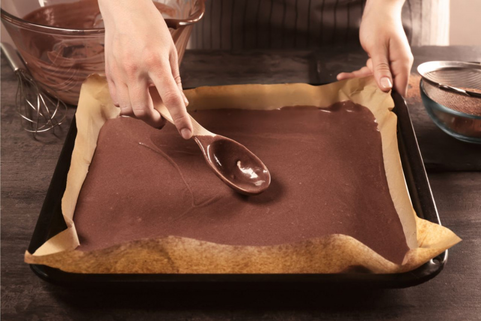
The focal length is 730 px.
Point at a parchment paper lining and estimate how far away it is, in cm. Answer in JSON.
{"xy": [241, 255], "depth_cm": 68.5}
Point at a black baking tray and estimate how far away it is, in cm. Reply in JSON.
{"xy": [248, 281], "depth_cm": 68.4}
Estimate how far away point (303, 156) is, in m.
0.846
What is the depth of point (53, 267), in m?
0.691
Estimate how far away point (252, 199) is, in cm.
78.7
